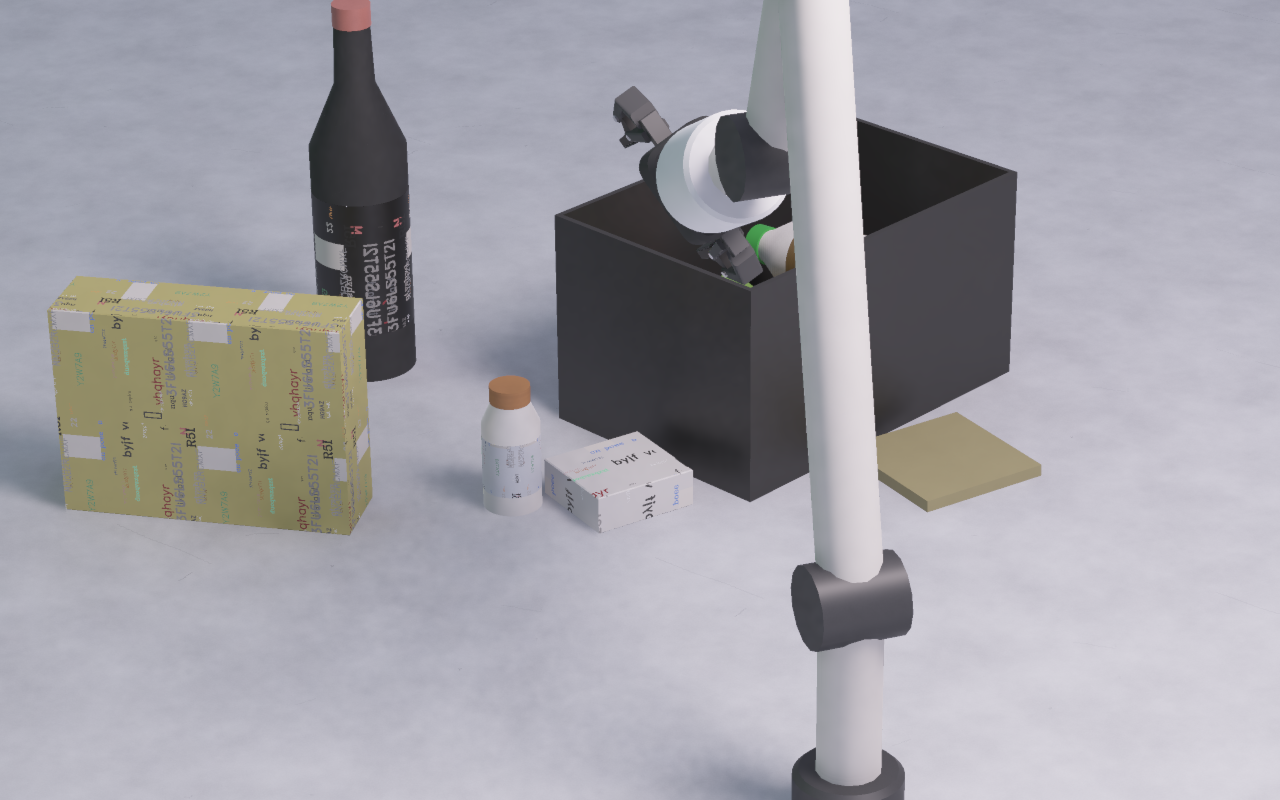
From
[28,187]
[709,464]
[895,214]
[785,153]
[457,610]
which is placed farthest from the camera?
[28,187]

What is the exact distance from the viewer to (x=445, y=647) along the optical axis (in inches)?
93.53

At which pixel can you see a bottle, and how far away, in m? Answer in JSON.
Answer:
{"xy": [363, 199], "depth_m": 2.675}

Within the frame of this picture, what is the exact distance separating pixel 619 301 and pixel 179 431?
0.34 m

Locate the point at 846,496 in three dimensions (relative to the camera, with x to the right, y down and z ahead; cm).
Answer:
(12.3, 5.7, 207.7)

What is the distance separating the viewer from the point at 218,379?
2483 mm

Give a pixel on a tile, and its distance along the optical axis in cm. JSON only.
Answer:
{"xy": [949, 462], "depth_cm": 259.1}

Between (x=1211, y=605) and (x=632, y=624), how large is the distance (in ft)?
1.31

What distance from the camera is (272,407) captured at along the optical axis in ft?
8.15

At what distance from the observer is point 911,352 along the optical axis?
264.6 cm

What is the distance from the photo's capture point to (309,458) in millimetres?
2497

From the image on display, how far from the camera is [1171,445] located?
2.63 m

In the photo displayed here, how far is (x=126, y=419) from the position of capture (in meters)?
2.51

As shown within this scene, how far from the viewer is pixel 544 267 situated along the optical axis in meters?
2.94

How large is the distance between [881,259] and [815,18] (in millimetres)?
599

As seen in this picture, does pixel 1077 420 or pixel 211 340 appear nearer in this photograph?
pixel 211 340

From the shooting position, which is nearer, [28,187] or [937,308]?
[937,308]

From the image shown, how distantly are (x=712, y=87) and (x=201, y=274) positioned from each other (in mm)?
604

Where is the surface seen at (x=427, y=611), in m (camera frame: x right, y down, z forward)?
(-0.147, 0.147, 2.420)
